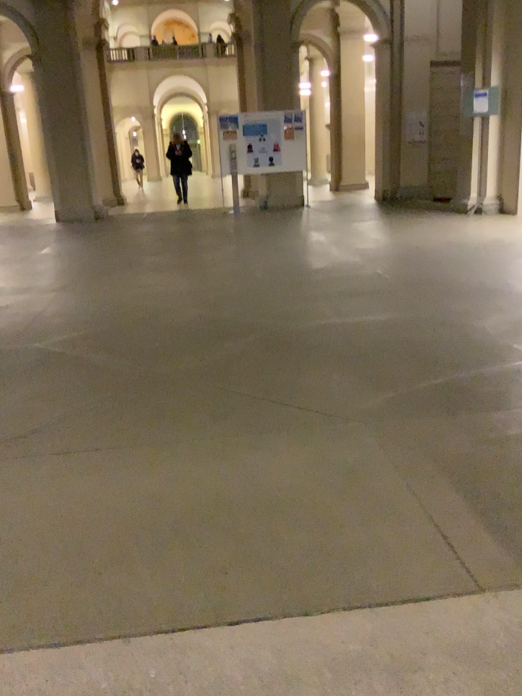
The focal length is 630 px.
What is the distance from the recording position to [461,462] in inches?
83.0

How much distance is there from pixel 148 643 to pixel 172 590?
181mm

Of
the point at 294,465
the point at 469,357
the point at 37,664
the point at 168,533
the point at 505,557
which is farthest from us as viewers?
the point at 469,357

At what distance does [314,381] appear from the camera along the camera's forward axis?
2.95 m

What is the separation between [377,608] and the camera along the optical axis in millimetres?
1463

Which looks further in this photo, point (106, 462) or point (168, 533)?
point (106, 462)

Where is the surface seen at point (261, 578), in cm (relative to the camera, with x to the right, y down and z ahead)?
(0, 58, 158)

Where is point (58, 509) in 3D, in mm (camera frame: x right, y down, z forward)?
(-625, 501, 1950)

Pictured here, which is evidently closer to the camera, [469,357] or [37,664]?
[37,664]

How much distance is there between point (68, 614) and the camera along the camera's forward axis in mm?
1488

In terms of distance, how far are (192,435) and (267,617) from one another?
3.51 feet

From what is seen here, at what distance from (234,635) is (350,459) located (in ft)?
2.97

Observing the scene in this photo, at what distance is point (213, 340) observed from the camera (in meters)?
3.69

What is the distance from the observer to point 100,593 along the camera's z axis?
5.11 ft

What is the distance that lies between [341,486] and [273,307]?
2484mm

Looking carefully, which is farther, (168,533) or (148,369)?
(148,369)

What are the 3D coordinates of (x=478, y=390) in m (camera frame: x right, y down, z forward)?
(0.93, 0.18, 2.72)

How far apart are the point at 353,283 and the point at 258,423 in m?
2.70

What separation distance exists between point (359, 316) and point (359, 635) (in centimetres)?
284

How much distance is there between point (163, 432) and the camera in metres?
2.48

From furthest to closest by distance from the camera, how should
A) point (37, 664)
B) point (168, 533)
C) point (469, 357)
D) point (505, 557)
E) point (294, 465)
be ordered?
point (469, 357) > point (294, 465) > point (168, 533) > point (505, 557) > point (37, 664)

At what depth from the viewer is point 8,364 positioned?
11.3 ft

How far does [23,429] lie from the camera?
8.44ft
